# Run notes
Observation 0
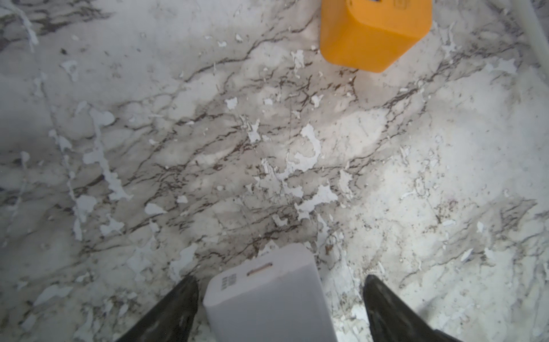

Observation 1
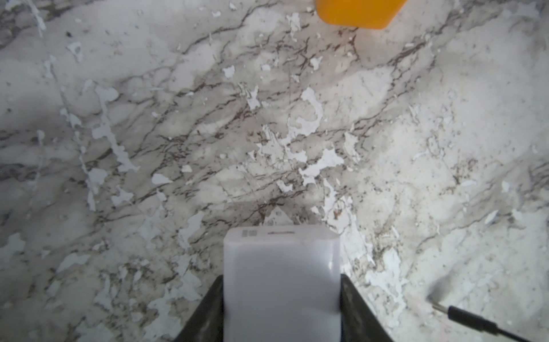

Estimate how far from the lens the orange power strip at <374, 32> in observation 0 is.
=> roughly 94 millimetres
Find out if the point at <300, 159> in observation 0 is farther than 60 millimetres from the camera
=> yes
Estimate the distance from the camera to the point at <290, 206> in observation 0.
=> roughly 111 millimetres
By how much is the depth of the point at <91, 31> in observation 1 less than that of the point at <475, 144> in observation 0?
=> 44 millimetres
